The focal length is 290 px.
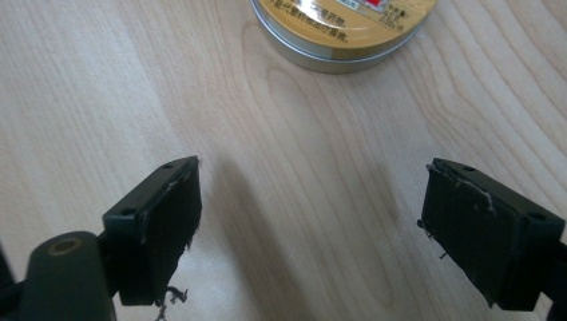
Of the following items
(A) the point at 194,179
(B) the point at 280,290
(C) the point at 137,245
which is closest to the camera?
(C) the point at 137,245

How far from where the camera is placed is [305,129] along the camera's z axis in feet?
0.388

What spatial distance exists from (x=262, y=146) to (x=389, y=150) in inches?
2.03

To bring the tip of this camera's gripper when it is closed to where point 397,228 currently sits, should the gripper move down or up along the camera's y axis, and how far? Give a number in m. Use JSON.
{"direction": "down", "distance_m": 0.020}

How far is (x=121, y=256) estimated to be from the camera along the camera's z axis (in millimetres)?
63

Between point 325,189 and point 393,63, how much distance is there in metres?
0.060

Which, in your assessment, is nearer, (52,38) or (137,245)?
(137,245)

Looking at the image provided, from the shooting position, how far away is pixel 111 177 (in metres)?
0.116

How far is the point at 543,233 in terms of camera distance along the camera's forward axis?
0.058 m

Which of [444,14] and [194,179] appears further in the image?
[444,14]

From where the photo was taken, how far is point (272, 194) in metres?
0.116

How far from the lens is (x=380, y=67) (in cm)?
12.1

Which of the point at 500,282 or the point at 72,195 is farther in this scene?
the point at 72,195

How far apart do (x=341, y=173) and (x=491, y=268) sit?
0.059 m

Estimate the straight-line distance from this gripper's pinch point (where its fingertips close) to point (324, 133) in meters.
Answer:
0.020

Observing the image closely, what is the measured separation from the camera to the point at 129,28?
0.397 feet

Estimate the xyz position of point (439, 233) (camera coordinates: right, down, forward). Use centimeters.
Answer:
(4.7, 2.2, 8.6)

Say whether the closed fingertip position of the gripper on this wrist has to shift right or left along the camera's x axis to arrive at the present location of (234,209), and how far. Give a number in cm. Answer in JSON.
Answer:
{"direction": "left", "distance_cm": 2.8}

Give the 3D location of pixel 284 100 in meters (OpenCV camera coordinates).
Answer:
(0.000, -0.024, 0.119)

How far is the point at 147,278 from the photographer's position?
0.065 meters

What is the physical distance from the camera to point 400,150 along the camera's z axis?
0.118 meters

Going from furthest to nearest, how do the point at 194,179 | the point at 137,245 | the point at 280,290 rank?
the point at 280,290 → the point at 194,179 → the point at 137,245

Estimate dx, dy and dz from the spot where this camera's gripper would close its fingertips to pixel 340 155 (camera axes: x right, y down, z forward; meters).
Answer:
(0.014, -0.008, 0.005)

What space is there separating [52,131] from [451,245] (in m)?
0.150

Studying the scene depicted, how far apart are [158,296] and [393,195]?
90 mm

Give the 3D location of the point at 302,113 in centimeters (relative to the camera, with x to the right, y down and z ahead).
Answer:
(0.8, -1.9, 11.9)

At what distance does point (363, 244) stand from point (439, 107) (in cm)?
6.4
